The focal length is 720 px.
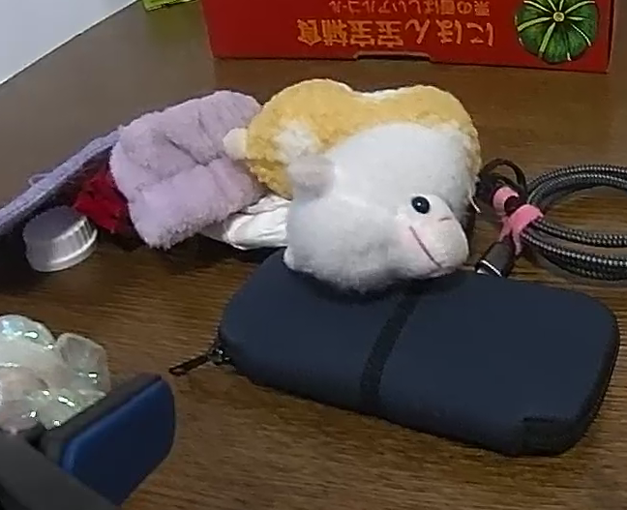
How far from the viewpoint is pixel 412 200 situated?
0.769ft

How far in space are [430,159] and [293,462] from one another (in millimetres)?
115

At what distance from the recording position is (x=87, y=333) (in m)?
0.307

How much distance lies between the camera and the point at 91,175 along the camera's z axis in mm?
346

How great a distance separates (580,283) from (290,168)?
133mm

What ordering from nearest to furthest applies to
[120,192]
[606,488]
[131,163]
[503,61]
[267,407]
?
[606,488] → [267,407] → [131,163] → [120,192] → [503,61]

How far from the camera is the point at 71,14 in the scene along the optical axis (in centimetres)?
102.1

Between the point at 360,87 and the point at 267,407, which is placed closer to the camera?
the point at 267,407

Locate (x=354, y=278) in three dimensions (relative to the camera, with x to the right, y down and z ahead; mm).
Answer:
(13, 8, 237)

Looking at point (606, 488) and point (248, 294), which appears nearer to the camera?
point (606, 488)

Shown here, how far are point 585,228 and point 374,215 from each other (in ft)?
0.437

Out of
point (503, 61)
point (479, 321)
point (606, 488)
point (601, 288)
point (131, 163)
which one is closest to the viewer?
point (606, 488)

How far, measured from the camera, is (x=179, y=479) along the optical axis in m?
0.235

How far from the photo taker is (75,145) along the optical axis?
0.483 metres

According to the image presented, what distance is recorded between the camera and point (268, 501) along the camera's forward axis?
22.3cm

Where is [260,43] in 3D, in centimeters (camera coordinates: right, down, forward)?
(-4.5, -16.8, 55.7)

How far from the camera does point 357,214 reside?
0.231 meters

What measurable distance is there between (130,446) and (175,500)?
122 millimetres

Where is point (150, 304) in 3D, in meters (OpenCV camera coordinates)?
(-0.074, 0.023, 0.319)

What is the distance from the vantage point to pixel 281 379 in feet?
0.819

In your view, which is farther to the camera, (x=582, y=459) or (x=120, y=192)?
(x=120, y=192)

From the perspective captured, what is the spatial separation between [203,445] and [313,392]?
4.4 cm

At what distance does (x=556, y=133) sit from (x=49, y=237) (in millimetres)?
288
